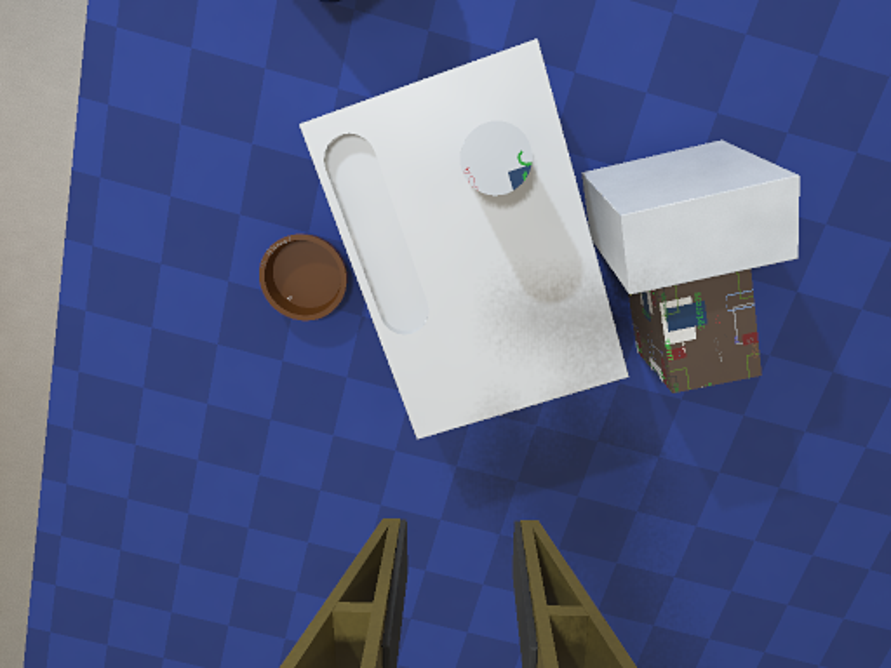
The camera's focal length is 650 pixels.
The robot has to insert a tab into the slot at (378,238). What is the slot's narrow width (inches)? 1.2 inches.
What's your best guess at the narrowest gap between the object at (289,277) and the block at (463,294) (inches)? 0.5 inches.
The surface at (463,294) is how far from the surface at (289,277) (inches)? 5.2 inches.
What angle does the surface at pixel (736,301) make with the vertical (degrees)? 90 degrees.
